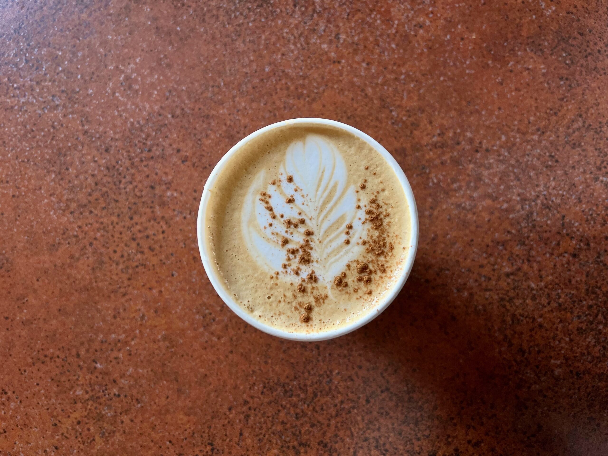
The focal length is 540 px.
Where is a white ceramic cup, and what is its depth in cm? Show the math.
Pixel: (219, 281)
Endpoints: (202, 259), (416, 210)
Size in pixels = √((416 - 202)² + (259 - 210)²) = 220 px
True size ≈ 9.0 cm
Distance = focal length · true size / size in pixels = 540 · 9.0 / 220 = 22.1 cm
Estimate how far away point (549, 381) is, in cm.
26.8
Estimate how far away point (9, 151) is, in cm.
29.2
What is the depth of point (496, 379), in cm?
26.9
